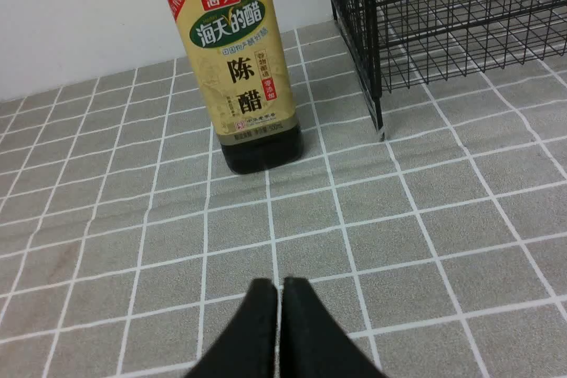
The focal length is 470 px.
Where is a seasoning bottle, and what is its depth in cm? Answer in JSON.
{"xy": [246, 89], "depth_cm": 33.5}
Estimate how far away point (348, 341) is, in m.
0.085
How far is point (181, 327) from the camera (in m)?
0.283
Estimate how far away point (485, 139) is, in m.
0.346
